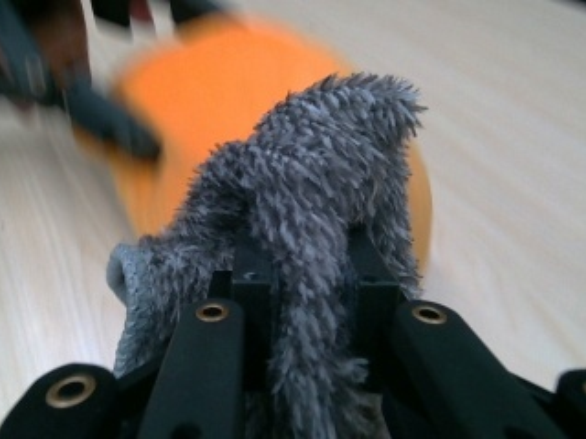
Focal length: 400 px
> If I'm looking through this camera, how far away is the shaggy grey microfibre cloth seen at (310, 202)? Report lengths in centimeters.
8.1 centimeters or so.
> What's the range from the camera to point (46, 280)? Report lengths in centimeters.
About 20.6 centimeters.
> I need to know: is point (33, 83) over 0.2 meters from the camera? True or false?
false
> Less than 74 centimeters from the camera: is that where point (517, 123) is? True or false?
true
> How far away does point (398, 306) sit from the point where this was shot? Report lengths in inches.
Maybe 2.9 inches.
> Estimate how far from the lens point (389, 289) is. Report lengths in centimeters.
Roughly 7.3 centimeters from the viewpoint.
